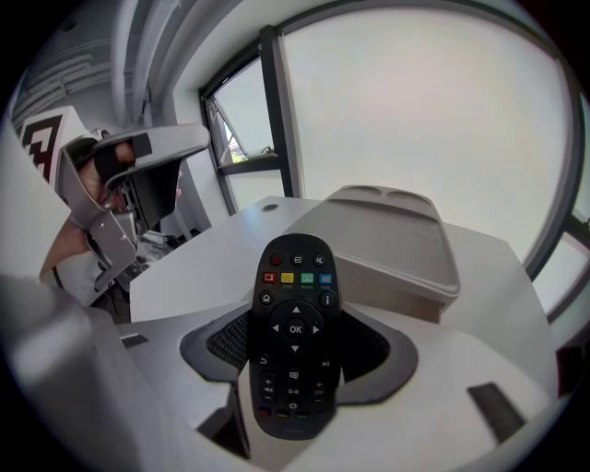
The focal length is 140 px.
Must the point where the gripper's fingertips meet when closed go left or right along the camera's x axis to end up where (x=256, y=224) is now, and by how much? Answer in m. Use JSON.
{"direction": "left", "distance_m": 0.107}

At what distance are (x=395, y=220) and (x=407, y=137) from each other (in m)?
0.602

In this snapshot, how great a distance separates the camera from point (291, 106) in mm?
620

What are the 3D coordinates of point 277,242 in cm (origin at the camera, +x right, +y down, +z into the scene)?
(-1.5, 0.6, 10.5)

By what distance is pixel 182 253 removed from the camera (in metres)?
0.310

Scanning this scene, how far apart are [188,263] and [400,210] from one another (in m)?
0.436

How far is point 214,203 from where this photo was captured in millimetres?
1317

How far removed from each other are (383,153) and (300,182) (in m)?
0.508

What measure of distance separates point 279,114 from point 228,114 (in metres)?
0.880

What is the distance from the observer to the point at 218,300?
0.189m

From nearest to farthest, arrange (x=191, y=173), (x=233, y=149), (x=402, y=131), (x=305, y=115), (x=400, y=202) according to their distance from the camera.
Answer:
(x=400, y=202) < (x=402, y=131) < (x=305, y=115) < (x=191, y=173) < (x=233, y=149)

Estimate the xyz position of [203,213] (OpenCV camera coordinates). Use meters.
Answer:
(-0.994, -0.223, 1.305)

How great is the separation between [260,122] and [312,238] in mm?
1288

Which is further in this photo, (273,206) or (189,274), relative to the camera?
(273,206)

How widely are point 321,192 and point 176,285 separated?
0.818 metres

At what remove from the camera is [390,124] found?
0.450 meters

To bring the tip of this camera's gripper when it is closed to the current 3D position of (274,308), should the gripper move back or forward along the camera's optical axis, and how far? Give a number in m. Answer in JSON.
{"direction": "back", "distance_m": 0.018}

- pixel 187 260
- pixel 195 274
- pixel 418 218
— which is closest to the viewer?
pixel 418 218

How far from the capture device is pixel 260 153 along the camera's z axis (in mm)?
1210

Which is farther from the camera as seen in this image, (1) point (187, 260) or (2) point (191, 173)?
(2) point (191, 173)

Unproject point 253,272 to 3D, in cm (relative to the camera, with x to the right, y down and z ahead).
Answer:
(-7.7, 6.7, 23.3)

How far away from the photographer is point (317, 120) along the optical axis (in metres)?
0.613

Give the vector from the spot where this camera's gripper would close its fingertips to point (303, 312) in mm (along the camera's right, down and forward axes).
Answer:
(11, -2, -22)

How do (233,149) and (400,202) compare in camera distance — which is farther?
(233,149)

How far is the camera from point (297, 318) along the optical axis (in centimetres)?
8.3

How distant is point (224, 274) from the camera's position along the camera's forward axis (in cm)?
23.6

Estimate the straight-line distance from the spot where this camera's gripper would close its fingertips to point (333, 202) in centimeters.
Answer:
18.6
